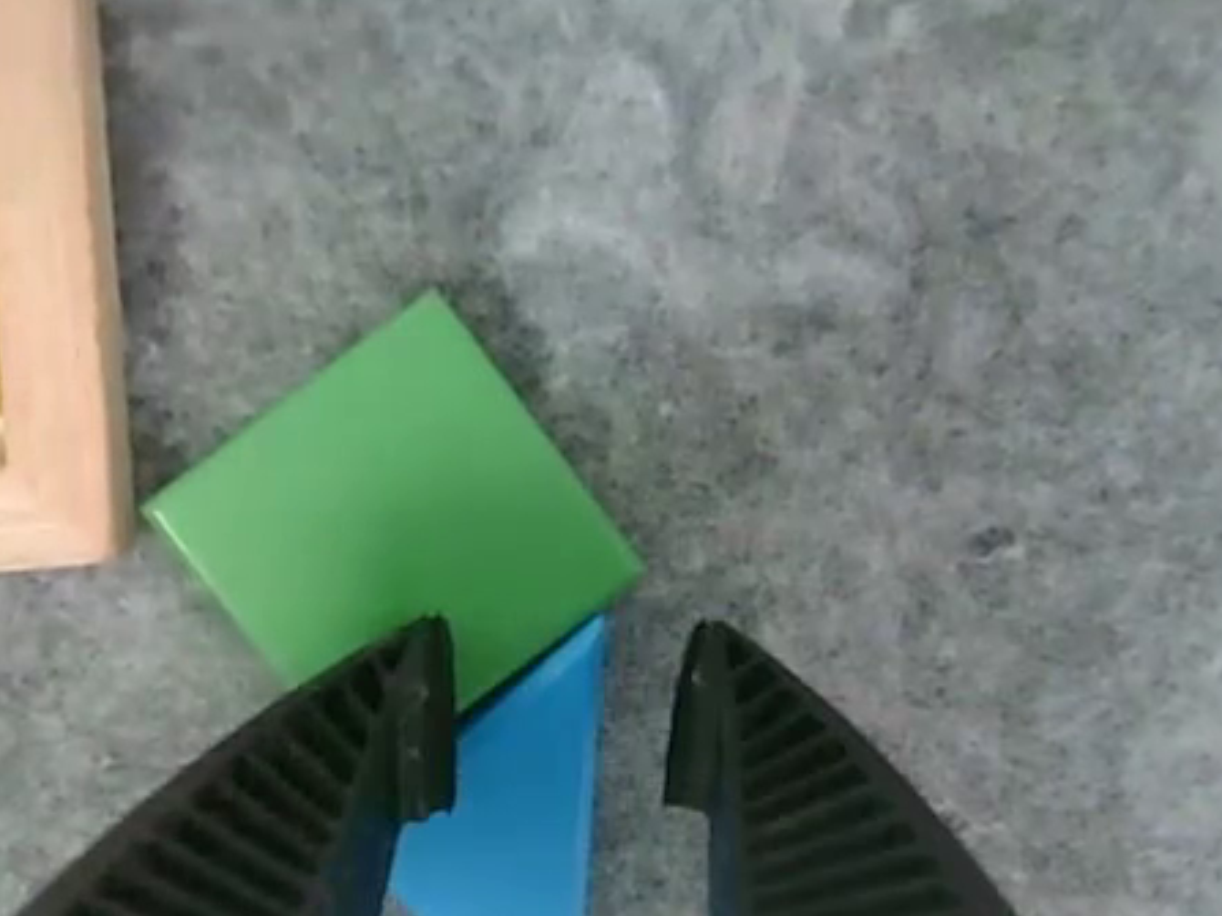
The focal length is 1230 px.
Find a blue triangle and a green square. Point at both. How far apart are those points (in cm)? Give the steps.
Blue triangle: pixel (496, 870), depth ≈ 12.6 cm
Green square: pixel (397, 493), depth ≈ 12.0 cm
Gap in the image plane ≈ 4.0 cm
Depth gap = 12.6 - 12.0 = 0.6 cm
Distance = √(gap in the image plane² + depth gap²) = √(4.0² + 0.6²) = 4.0 cm
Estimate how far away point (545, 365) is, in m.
0.13
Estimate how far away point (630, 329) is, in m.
0.13
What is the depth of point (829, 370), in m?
0.13
